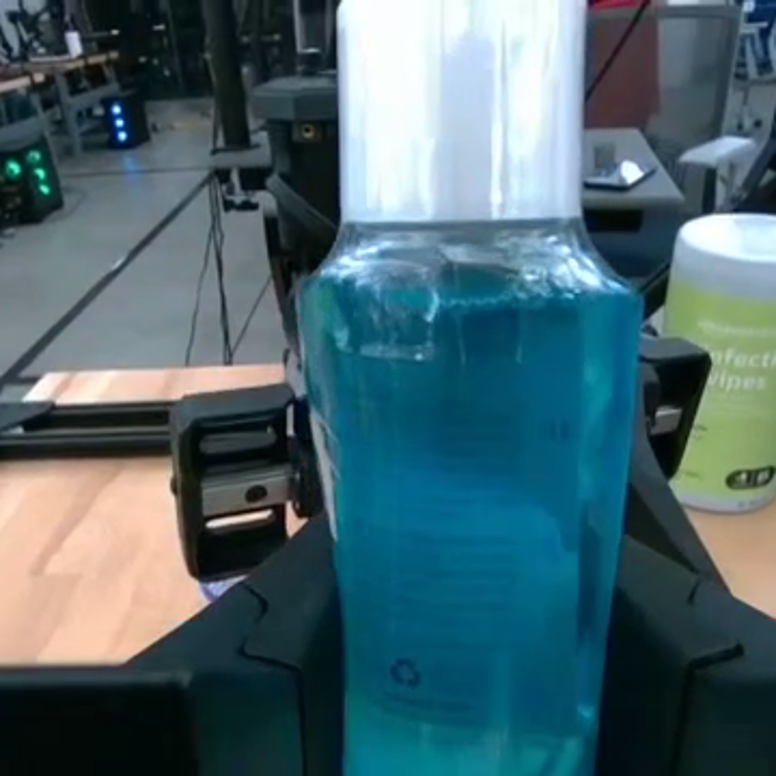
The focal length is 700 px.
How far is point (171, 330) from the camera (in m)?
2.981
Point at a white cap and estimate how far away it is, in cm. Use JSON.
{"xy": [460, 67], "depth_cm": 6.9}
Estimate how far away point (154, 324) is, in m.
3.059
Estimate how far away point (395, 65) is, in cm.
7.2
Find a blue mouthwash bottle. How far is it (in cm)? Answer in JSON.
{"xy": [468, 313], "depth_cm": 6.5}
